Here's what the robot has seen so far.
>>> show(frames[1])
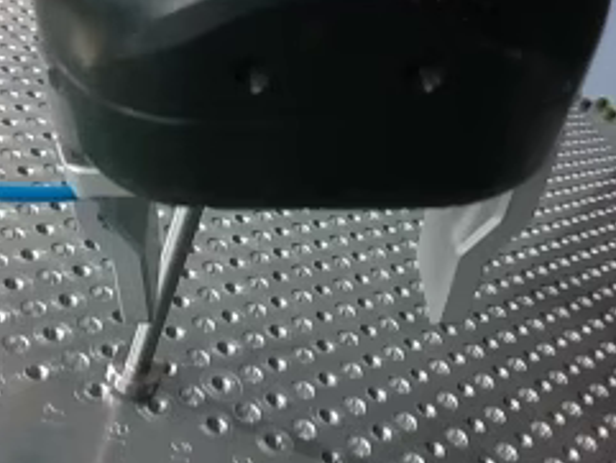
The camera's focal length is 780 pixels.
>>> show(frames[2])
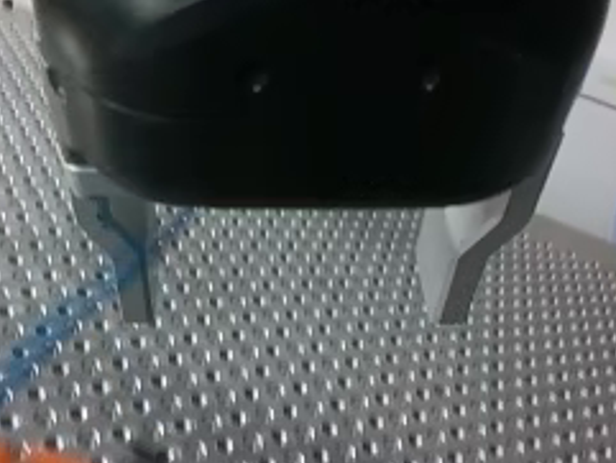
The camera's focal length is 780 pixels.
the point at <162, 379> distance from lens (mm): 352
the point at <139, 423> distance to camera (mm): 321
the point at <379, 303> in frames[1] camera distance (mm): 355
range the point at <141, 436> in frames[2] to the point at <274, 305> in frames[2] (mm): 137
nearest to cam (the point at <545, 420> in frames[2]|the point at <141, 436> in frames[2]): point at <141, 436> in frames[2]
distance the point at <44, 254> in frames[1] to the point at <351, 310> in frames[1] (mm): 133
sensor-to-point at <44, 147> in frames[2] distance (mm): 508
